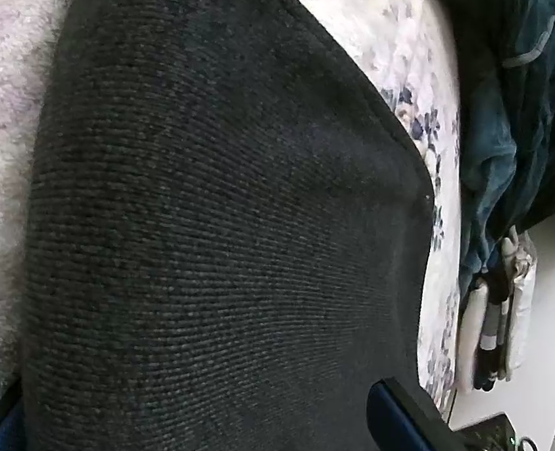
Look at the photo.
**What depth does the camera see the spot at <381, 5> at?
Options: 28 centimetres | 41 centimetres**
28 centimetres

**From where this photo was taken, how far away is the spot at <58, 238>?
Options: 4 centimetres | 14 centimetres | 10 centimetres | 7 centimetres**
7 centimetres

**Not the pixel distance, the real one: how far is the spot at <62, 311> from the spot at <483, 187>?
Options: 60 centimetres | 31 centimetres**
60 centimetres

**Between the spot at <483, 187> and the spot at <62, 311>, which is nearer the lens?
Options: the spot at <483, 187> | the spot at <62, 311>**
the spot at <62, 311>

**How far away does the spot at <6, 433> sit from the point where this was shot?
Options: 10 centimetres | 26 centimetres | 16 centimetres | 6 centimetres**
6 centimetres

**Estimate, in the real 3D scene, the distance from the spot at <6, 433> to the spot at <350, 47>.
Options: 11 centimetres | 16 centimetres | 25 centimetres | 7 centimetres**
25 centimetres

